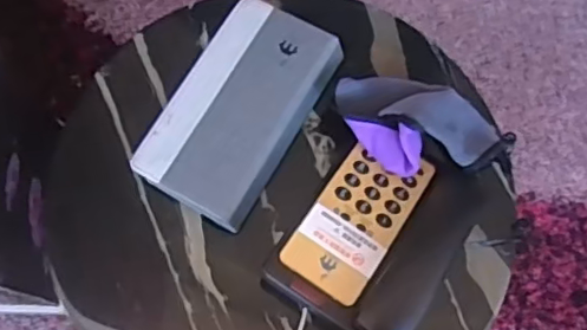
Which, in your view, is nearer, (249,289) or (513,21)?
(249,289)

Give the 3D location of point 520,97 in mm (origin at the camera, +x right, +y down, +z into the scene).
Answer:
(438, -130, 1321)

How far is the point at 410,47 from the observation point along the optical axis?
77.4 cm

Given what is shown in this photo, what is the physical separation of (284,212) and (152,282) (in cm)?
14.9

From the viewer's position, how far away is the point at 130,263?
68.9cm

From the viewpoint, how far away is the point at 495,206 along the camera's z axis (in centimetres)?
72.4

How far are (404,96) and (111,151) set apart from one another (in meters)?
0.307

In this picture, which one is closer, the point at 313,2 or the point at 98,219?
the point at 98,219

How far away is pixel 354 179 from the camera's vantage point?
685 mm

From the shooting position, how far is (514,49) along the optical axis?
135.1cm

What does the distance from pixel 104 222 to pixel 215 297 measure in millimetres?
135

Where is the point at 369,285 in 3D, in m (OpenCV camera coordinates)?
(0.071, 0.112, 0.641)

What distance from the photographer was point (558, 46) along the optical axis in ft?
4.420

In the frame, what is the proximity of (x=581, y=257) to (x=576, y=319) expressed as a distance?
4.49 inches

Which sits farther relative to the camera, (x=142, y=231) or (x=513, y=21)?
(x=513, y=21)

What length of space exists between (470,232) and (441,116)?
4.93 inches

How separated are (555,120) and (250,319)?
2.818 ft

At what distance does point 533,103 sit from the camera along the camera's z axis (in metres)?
1.315

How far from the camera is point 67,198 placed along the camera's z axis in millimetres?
694

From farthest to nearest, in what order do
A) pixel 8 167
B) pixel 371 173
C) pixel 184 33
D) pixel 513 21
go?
pixel 513 21 > pixel 8 167 > pixel 184 33 > pixel 371 173

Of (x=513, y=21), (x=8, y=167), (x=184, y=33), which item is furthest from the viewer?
(x=513, y=21)

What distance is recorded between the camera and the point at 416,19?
1365 mm

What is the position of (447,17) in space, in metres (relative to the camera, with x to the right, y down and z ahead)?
(0.307, -0.295, 1.367)
